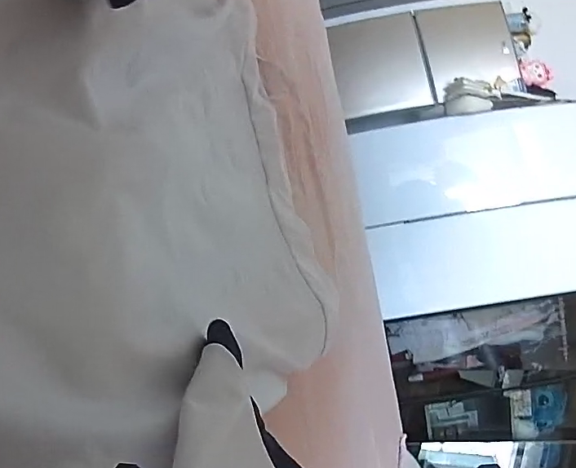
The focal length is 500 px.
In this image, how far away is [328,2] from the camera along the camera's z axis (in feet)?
8.246

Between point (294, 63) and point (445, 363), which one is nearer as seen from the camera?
point (294, 63)

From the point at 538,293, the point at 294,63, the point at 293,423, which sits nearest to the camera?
the point at 293,423

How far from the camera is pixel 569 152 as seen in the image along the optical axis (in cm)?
183.0

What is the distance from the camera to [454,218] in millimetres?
1969

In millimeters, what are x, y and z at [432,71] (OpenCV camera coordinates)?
(582, -701, 1996)

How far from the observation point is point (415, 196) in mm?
2002

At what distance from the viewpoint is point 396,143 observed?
201.3cm

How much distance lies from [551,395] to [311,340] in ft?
6.626

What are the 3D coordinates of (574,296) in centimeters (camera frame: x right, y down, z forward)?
(121.6, 21.9, 190.5)

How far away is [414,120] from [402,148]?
0.443ft

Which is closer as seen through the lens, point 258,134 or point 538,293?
point 258,134

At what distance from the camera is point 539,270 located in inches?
74.70

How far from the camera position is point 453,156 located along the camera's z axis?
1.956m

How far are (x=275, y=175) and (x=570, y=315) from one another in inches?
76.44

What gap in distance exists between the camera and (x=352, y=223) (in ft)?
3.475

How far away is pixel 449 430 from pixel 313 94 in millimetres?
1774

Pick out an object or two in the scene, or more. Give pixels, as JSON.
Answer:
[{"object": "shirt", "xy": [26, 176]}]
